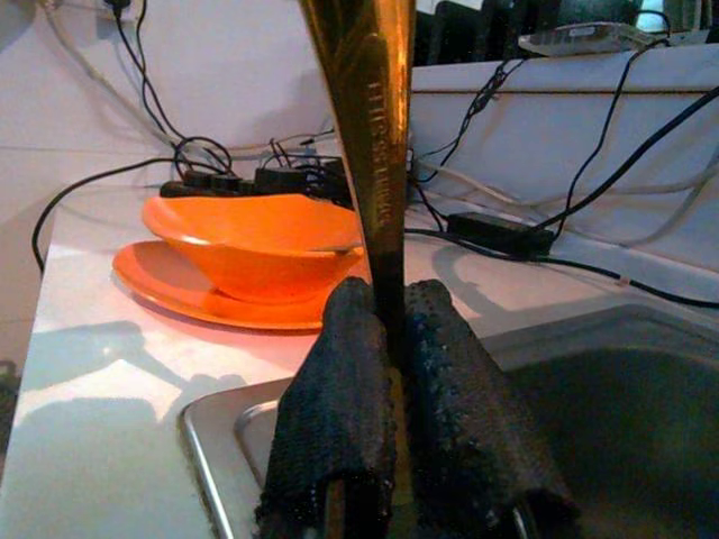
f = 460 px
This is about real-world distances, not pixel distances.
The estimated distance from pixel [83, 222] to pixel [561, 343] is five hundred fourteen millimetres.
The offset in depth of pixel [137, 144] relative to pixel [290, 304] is three hundred eighty millimetres.
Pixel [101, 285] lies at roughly three hundred fifty-four millimetres from the camera.
